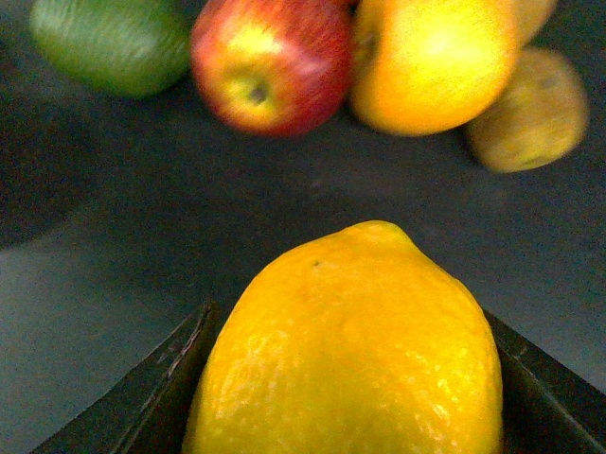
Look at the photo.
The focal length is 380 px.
In this photo, of the bright yellow lemon at (x=350, y=351) and the point at (x=518, y=254), the more distant one is the point at (x=518, y=254).
Taking depth into account, the point at (x=251, y=313) and the green fruit at (x=108, y=43) are 18.0 cm apart.
The distance separating the bright yellow lemon at (x=350, y=351) and the point at (x=288, y=61) is roughly 13.3 cm.
The z-distance from the camera to the green fruit at (x=108, y=43) is 18.6 cm.
Depth-wise, the point at (x=63, y=379) exceeds the point at (x=251, y=313) by 10.9 cm.
In this photo, of the point at (x=288, y=61) and the point at (x=18, y=143), the more distant one is the point at (x=18, y=143).
A straight line from the point at (x=63, y=379) to the point at (x=425, y=116) would be 21.9 cm long.
